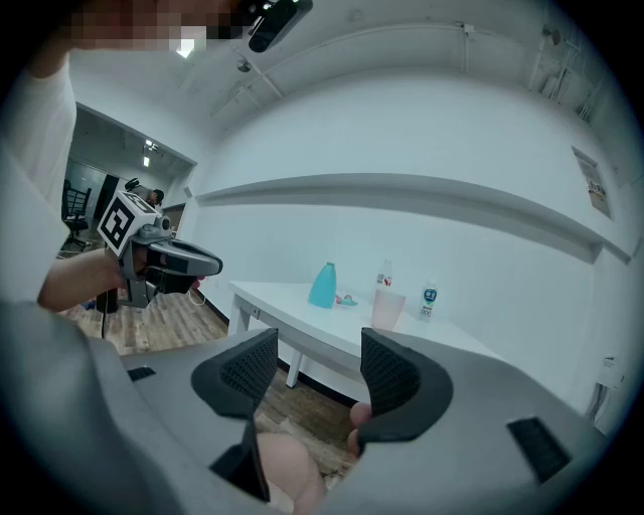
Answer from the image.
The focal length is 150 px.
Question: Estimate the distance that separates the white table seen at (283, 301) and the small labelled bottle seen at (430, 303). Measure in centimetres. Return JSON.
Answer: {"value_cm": 55}

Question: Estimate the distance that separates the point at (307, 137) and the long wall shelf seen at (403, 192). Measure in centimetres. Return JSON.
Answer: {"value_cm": 96}

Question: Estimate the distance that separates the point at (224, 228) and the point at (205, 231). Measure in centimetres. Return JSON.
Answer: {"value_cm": 63}

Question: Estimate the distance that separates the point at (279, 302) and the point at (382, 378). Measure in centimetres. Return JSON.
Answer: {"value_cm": 37}

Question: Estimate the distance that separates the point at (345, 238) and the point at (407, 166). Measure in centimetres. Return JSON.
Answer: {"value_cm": 59}

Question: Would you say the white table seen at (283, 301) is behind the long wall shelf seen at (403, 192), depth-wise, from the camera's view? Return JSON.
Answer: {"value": false}

